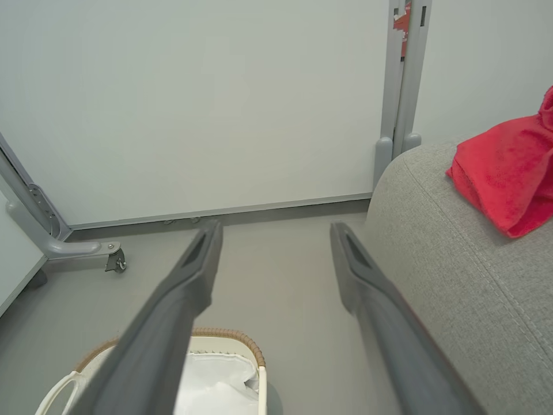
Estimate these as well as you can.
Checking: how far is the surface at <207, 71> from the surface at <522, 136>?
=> 22.0 in
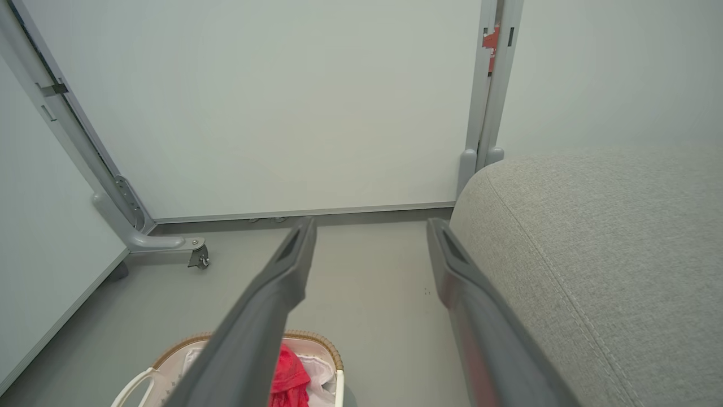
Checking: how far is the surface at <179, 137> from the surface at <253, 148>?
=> 7.5 in
